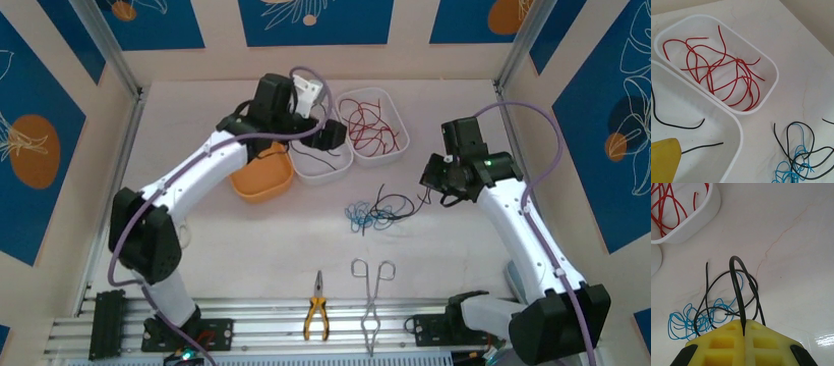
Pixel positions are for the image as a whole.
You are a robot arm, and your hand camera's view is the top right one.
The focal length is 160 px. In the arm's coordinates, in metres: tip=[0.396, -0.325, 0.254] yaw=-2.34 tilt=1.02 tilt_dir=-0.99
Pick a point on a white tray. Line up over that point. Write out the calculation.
White tray: pixel (772, 88)
Where the gripper would land: (716, 167)
Offset right in the picture ≈ 0.092 m
Offset up in the picture ≈ 0.148 m
Picture right, in the arm's axes = (cos(yaw), sin(yaw)) = (cos(-2.34), sin(-2.34)) = (-0.696, -0.718)
Picture up, in the arm's axes = (-sin(yaw), cos(yaw)) = (0.718, -0.696)
Move = offset right * picture right + offset up * picture up = 0.092 * (-0.696, -0.718) + 0.148 * (0.718, -0.696) = (0.042, -0.169) m
New position = tip + move = (0.396, -0.325) + (0.042, -0.169) = (0.438, -0.494) m
Length of the move = sqrt(0.042^2 + (-0.169)^2) = 0.174 m
Lined up to begin with (within 0.02 m)? 0.174 >= 0.02, so no
